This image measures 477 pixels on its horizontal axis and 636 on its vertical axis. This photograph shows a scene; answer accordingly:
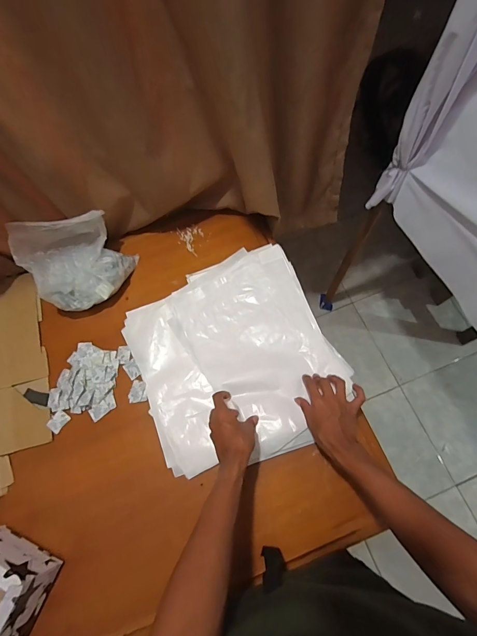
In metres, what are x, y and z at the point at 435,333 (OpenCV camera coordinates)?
(0.886, 0.071, 1.544)

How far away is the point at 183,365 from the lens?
720 mm

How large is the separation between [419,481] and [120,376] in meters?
1.192

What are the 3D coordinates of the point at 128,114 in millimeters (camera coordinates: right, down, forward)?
(-170, -313, 528)

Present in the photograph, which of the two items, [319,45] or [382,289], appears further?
[382,289]

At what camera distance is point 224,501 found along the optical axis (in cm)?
46.5

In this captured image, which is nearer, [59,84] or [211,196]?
[59,84]

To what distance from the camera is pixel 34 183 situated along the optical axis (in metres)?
0.602

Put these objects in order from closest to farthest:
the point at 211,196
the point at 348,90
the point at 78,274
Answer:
the point at 348,90 < the point at 78,274 < the point at 211,196

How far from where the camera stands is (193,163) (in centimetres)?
65.8

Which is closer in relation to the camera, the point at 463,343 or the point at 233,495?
the point at 233,495

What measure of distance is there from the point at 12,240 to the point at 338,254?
56.59 inches

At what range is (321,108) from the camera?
627 millimetres

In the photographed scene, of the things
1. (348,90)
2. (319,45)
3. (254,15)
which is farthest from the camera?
(348,90)

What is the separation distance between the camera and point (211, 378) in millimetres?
703

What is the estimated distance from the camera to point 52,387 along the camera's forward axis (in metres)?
0.742

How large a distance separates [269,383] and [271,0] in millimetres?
596

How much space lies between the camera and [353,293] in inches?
63.93

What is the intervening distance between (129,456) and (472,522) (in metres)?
1.324

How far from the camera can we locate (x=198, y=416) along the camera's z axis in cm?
70.0

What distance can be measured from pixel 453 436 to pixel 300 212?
3.673 ft

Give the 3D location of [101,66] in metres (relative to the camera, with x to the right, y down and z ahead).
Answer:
(-0.184, -0.339, 0.461)

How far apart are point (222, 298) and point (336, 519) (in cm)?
50.7
